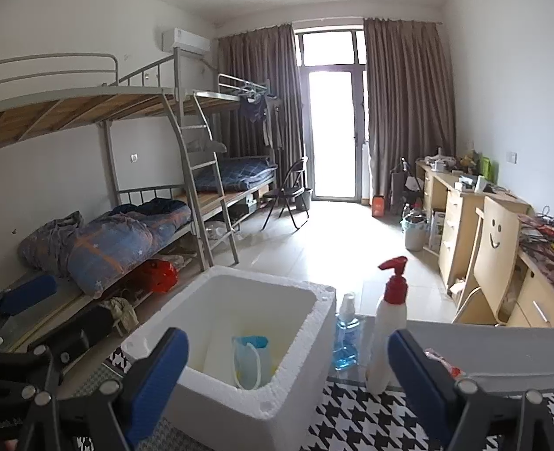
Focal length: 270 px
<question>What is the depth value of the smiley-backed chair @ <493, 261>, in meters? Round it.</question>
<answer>Close to 0.8 m.</answer>
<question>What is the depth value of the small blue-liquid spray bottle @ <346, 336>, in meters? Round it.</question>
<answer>Close to 0.3 m.</answer>
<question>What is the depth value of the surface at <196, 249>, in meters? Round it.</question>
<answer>Close to 2.1 m.</answer>
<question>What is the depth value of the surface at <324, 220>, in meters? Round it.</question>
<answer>Close to 3.0 m.</answer>
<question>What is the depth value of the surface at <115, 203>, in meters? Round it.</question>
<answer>Close to 2.2 m.</answer>
